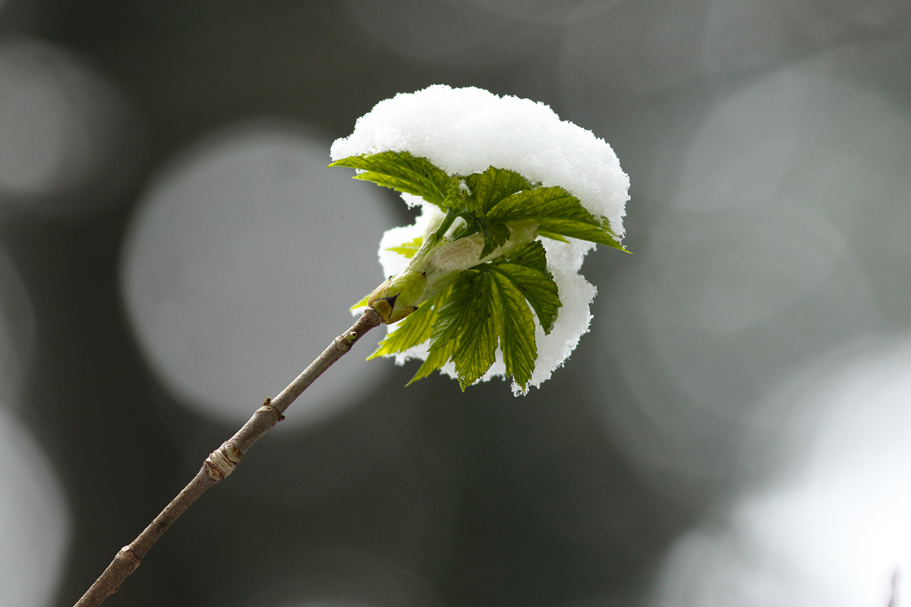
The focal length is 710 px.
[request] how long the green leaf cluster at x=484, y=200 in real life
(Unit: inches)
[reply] I'd put the green leaf cluster at x=484, y=200 at 2.2 in.
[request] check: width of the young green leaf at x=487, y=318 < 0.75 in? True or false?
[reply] False.
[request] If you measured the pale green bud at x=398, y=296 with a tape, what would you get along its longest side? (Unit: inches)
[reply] 0.4 in end to end.
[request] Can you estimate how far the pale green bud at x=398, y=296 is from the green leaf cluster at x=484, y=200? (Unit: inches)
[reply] About 1.0 in apart.
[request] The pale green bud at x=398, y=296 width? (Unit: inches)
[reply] It measures about 0.3 in.
